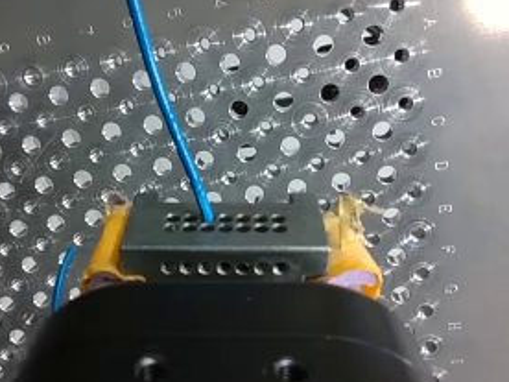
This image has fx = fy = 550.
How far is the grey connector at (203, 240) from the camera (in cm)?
11.5
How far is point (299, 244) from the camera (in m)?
0.11
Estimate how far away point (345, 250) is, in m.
0.12
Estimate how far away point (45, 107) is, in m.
0.26
